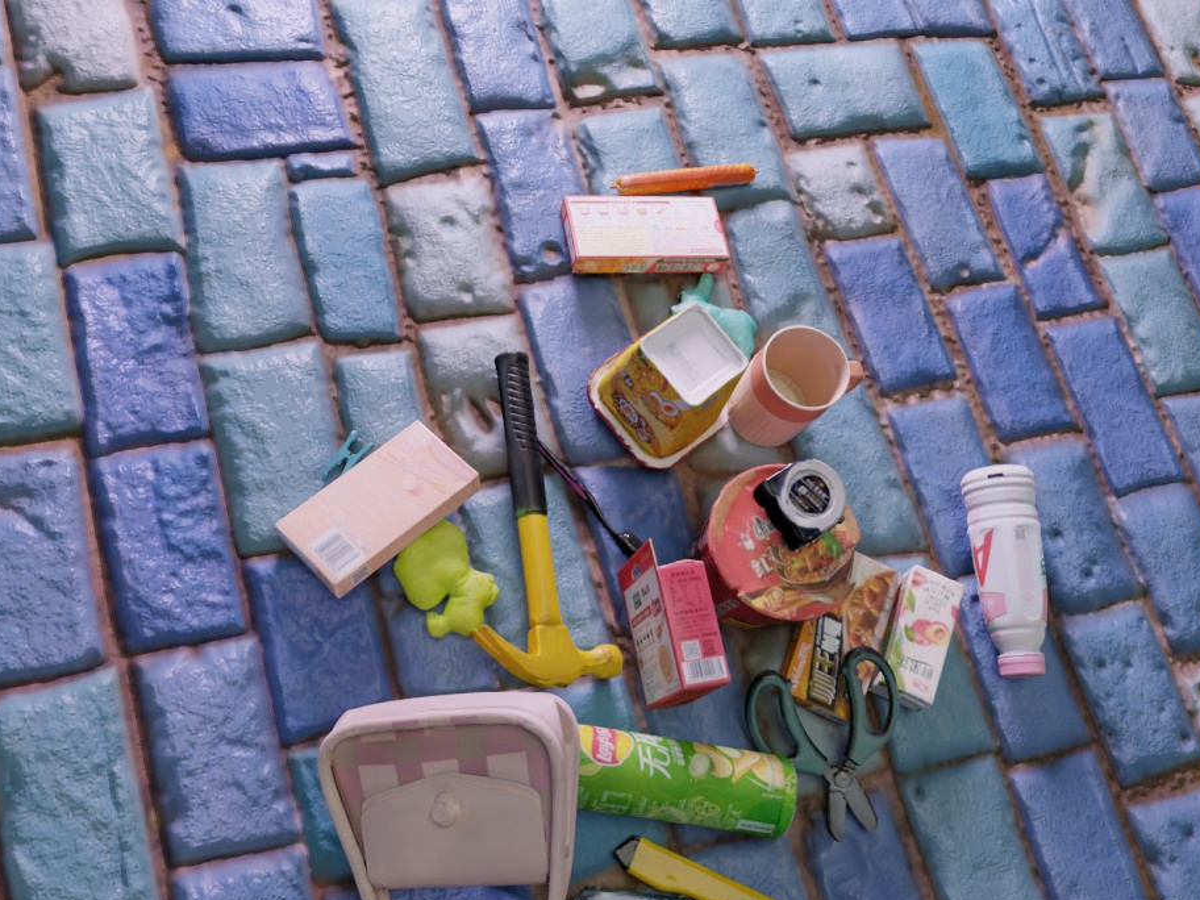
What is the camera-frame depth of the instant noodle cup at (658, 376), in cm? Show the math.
Opposite edges: (615, 435), (731, 339)
Physical size parallel to the image plane ≈ 13.6 cm
Size in pixels = √((731 − 615)² + (435 − 339)²) = 151 px
Focal length ≈ 1210 px
Depth = focal length × physical size ÷ size in pixels = 1210 × 13.6 ÷ 151 = 109.0 cm
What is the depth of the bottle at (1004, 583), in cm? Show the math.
Opposite edges: (994, 464), (1022, 677)
Physical size parallel to the image plane ≈ 20.3 cm
Size in pixels = √((1022 − 994)² + (677 − 464)²) = 215 px
Depth = focal length × physical size ÷ size in pixels = 1210 × 20.3 ÷ 215 = 114.2 cm
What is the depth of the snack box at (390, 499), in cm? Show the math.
Opposite edges: (304, 562), (452, 450)
Physical size parallel to the image plane ≈ 15.8 cm
Size in pixels = √((452 − 304)² + (562 − 450)²) = 186 px
Depth = focal length × physical size ÷ size in pixels = 1210 × 15.8 ÷ 186 = 102.8 cm
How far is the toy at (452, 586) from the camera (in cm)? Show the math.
Opposite edges: (417, 539), (476, 629)
Physical size parallel to the image plane ≈ 9.2 cm
Size in pixels = √((476 − 417)² + (629 − 539)²) = 108 px
Depth = focal length × physical size ÷ size in pixels = 1210 × 9.2 ÷ 108 = 103.1 cm
